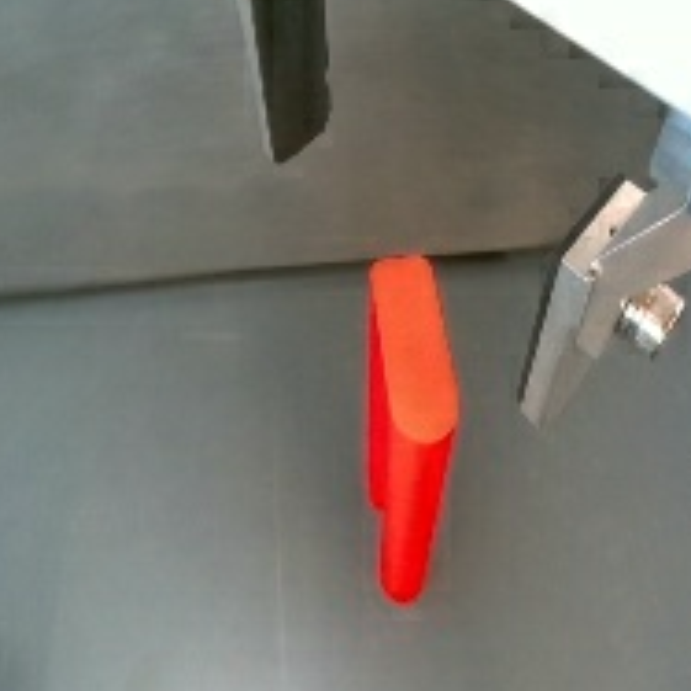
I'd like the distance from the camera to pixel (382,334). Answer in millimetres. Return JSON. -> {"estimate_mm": 174}
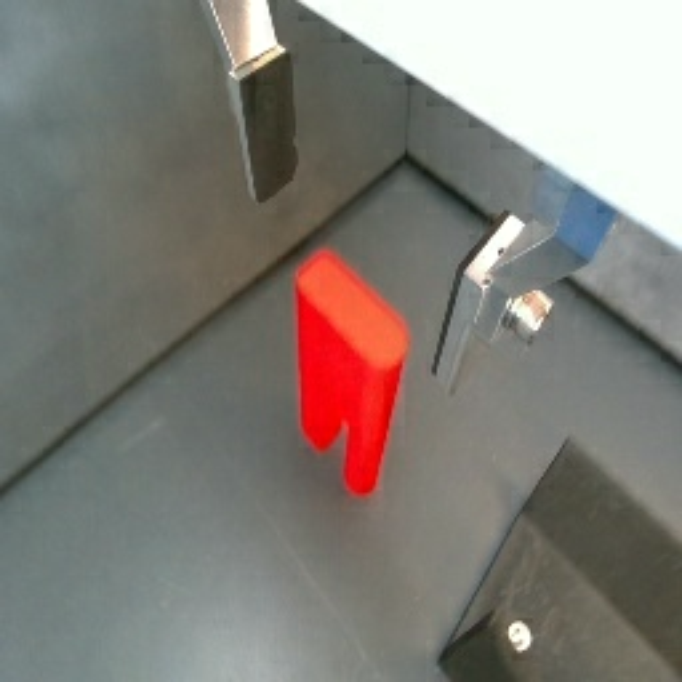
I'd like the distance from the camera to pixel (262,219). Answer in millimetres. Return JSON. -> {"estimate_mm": 303}
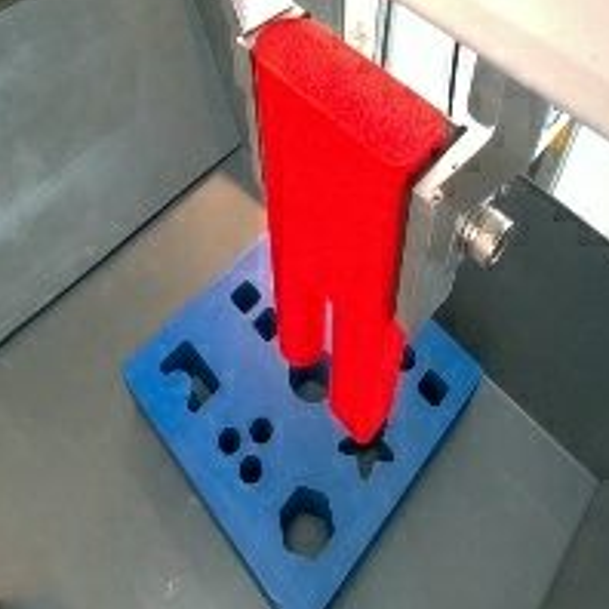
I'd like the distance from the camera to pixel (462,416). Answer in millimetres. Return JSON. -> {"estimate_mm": 455}
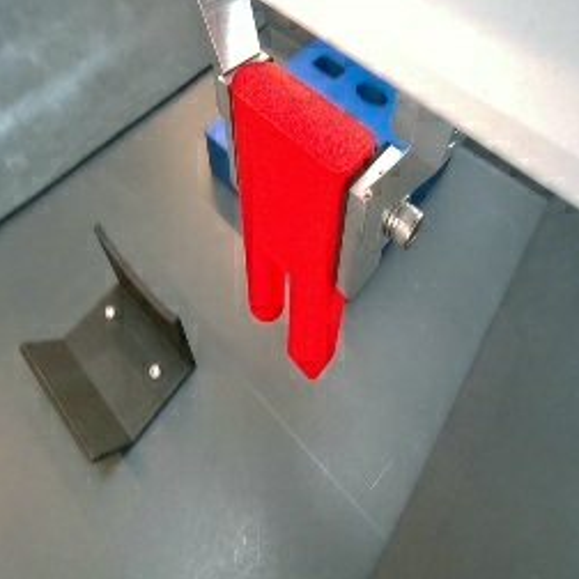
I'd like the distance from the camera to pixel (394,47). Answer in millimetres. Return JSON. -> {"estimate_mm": 75}
